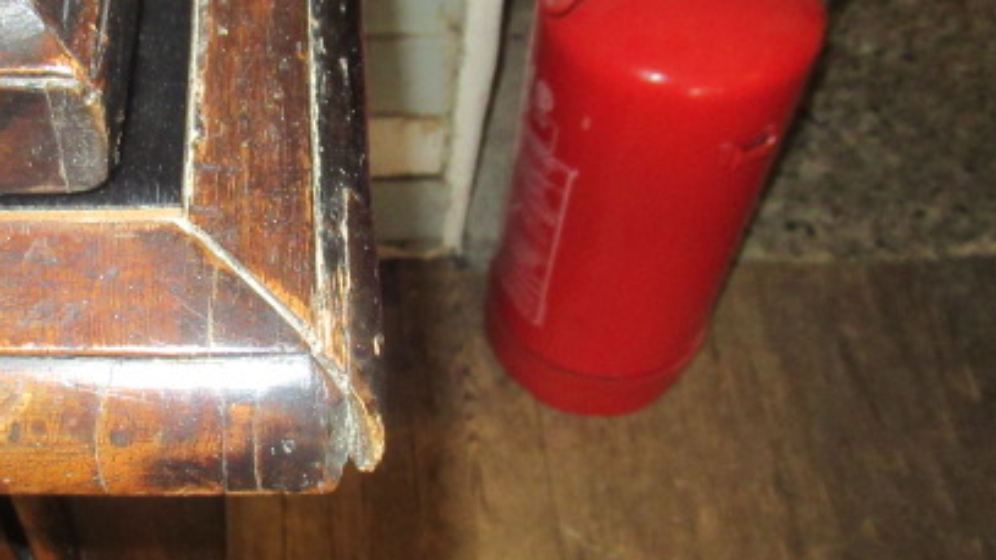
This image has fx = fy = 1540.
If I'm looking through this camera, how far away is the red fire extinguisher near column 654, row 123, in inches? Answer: 48.0 inches.
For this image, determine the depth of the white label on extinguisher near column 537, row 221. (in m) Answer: 1.371 meters.
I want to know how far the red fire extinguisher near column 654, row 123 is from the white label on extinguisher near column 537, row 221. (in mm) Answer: 182 millimeters.
